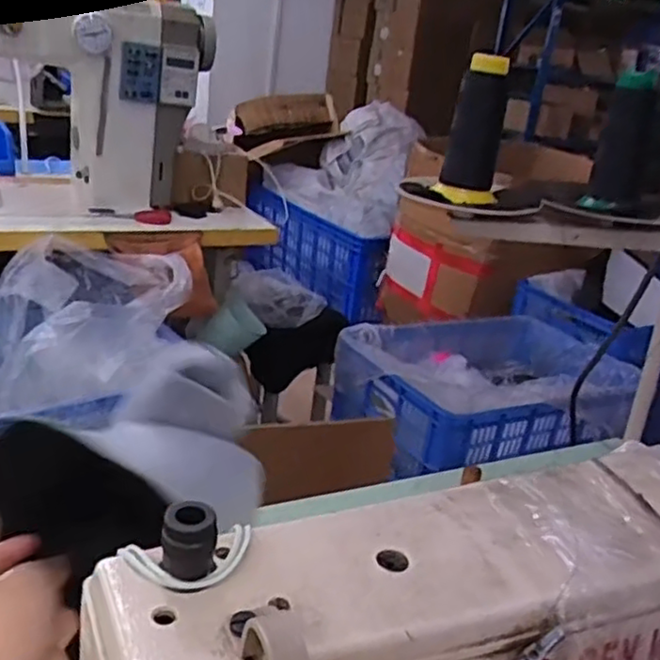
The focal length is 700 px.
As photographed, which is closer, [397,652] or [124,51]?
[397,652]

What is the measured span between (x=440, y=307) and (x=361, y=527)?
1835 millimetres

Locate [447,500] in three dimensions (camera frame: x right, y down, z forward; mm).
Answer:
(47, 68, 280)

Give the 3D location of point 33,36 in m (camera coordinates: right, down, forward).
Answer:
(-0.528, -0.523, 1.249)

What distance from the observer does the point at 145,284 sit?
129.9cm

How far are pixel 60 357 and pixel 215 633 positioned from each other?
0.938 metres

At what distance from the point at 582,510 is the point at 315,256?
7.626 feet

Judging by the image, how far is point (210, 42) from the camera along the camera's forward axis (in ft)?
4.400

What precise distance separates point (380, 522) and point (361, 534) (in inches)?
0.43

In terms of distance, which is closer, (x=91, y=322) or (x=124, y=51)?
(x=91, y=322)

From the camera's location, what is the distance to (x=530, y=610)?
0.765 ft

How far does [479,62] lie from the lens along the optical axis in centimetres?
56.7

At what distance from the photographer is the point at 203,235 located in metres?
1.404

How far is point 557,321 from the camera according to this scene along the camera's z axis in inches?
68.61

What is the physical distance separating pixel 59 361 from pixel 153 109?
0.568 m

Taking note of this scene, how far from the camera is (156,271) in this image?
1.279 m

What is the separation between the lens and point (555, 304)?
1747 mm

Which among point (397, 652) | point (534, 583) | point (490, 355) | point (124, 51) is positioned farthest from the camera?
point (490, 355)

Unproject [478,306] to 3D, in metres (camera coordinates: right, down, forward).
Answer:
(0.426, -0.069, 2.016)

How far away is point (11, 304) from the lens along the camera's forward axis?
1.196 metres

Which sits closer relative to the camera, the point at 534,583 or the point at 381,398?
the point at 534,583

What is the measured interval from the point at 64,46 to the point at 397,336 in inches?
33.33

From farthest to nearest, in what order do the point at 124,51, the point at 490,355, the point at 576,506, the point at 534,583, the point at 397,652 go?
1. the point at 490,355
2. the point at 124,51
3. the point at 576,506
4. the point at 534,583
5. the point at 397,652
